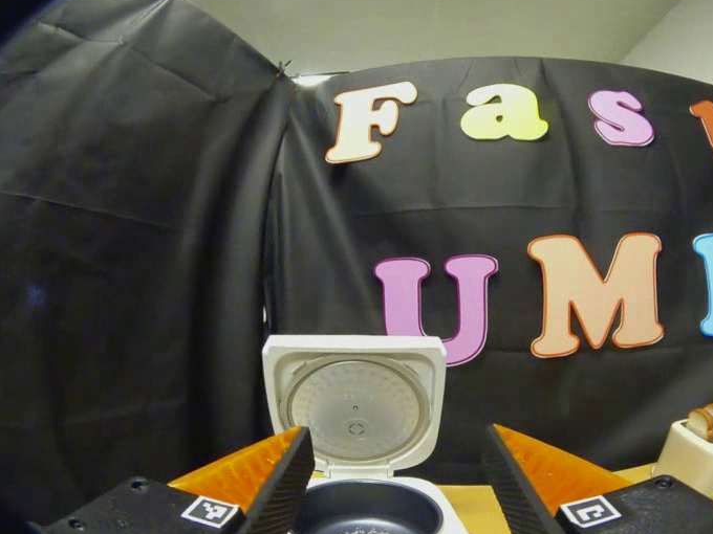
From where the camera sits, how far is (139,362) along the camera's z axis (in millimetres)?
492

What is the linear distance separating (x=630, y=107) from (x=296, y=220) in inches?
39.00

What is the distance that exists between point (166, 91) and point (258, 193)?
411 mm

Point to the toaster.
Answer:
(706,450)

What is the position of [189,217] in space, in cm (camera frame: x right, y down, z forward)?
(-35.9, -12.2, 64.7)

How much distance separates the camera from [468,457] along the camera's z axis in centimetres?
65.6

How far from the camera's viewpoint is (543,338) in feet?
2.037

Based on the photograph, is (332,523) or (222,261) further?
(222,261)

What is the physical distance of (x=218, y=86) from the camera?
2.280 feet

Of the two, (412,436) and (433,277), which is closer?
(412,436)

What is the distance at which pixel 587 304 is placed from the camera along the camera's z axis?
23.06 inches

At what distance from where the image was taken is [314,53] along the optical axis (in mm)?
989

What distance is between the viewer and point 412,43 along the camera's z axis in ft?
2.968

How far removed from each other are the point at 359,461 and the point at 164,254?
1.765 ft

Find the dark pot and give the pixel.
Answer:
[367, 529]

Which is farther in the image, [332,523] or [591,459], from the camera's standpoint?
[591,459]

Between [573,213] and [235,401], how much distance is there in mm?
925

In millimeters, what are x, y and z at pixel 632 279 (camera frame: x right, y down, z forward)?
(592, 22, 545)

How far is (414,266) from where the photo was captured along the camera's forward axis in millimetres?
780
